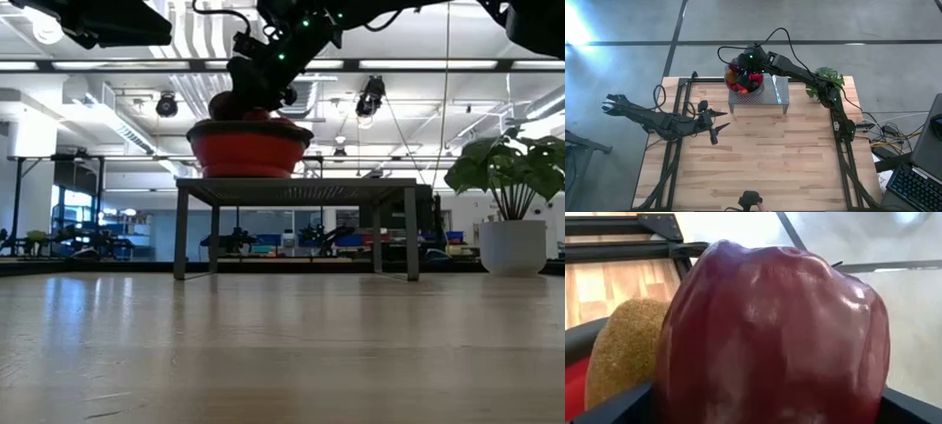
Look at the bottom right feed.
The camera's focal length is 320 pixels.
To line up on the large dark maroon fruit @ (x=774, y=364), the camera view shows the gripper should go up.
